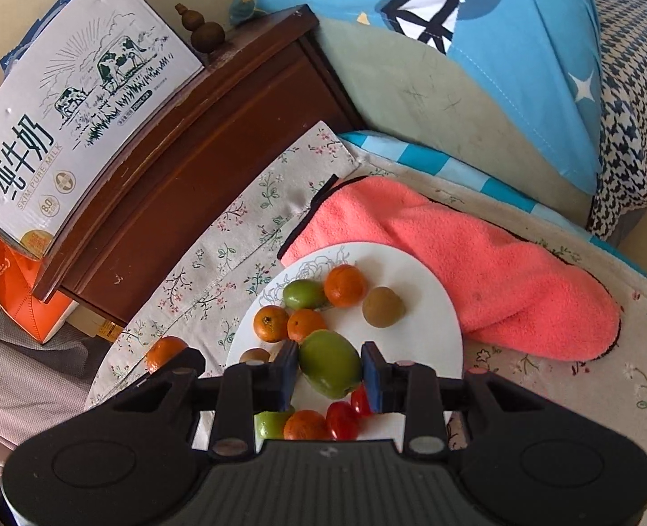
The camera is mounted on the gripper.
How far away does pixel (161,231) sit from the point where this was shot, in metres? 0.380 m
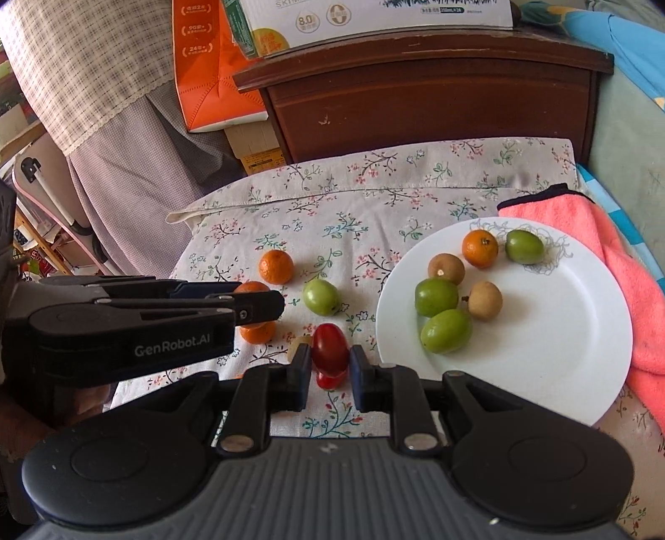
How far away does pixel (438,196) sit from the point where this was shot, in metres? 0.334 m
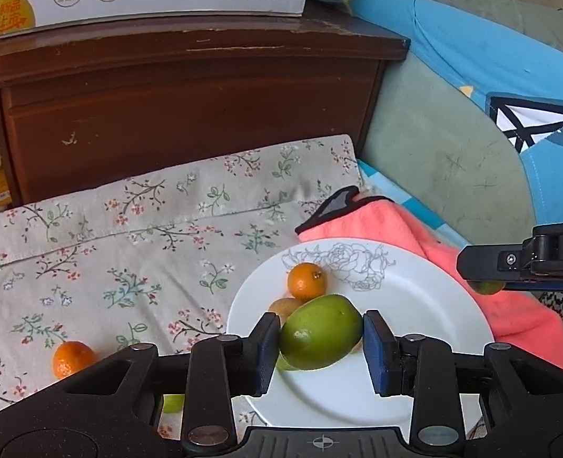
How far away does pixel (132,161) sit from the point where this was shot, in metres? 0.375 m
